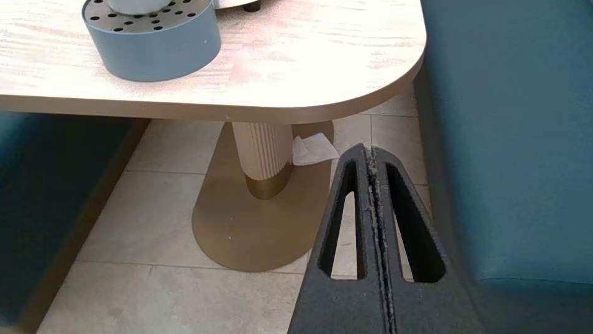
Query: Give me the range from the camera to the point at x=198, y=149. Answer in a sentence.
Result: It's 1327 mm away.
Query: Who's closer to the camera, the tray @ x=156, y=45 or the point at x=484, y=47? Answer in a sentence.
Result: The tray @ x=156, y=45 is in front.
Query: Is the point at x=228, y=286 farther from the camera than the point at x=394, y=123? Yes or no?
Result: no
Query: The point at x=233, y=311 is how far from the camera? Answer in a sentence.
Result: The camera is 956 mm from the point at x=233, y=311.
Query: Checking: how far is the point at x=325, y=51 from my camera right now? Answer in a sentence.
Result: The depth is 419 mm.
